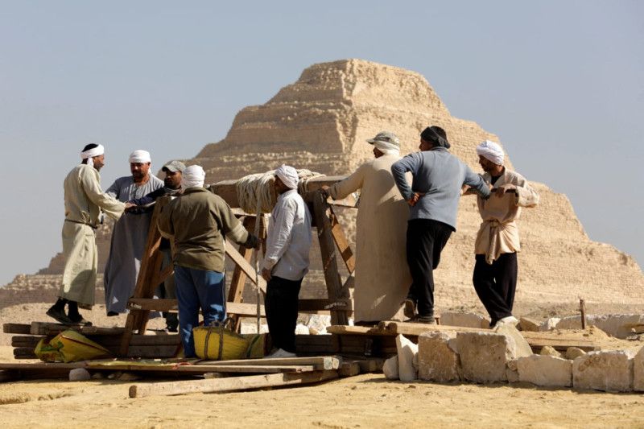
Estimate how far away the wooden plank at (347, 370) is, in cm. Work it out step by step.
Edges: (337, 371), (360, 367)
Physical size ≈ 14.9 cm
Apparent size = √((360 − 337)² + (371 − 367)²) = 23 px
Focal length ≈ 1910 px
Depth = focal length × physical size / apparent size = 1910 × 14.9 / 23 = 1237.3 cm
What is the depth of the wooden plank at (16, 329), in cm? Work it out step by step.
Edges: (2, 328), (30, 329)
Physical size ≈ 22.1 cm
Apparent size = √((30 − 2)² + (329 − 328)²) = 28 px
Depth = focal length × physical size / apparent size = 1910 × 22.1 / 28 = 1507.5 cm
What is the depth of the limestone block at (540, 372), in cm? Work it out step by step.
Edges: (516, 366), (572, 371)
Physical size ≈ 31.9 cm
Apparent size = √((572 − 516)² + (371 − 366)²) = 56 px
Depth = focal length × physical size / apparent size = 1910 × 31.9 / 56 = 1088.0 cm
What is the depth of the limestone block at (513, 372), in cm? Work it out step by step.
Edges: (510, 360), (513, 382)
Physical size ≈ 13.2 cm
Apparent size = √((513 − 510)² + (382 − 360)²) = 22 px
Depth = focal length × physical size / apparent size = 1910 × 13.2 / 22 = 1146.0 cm
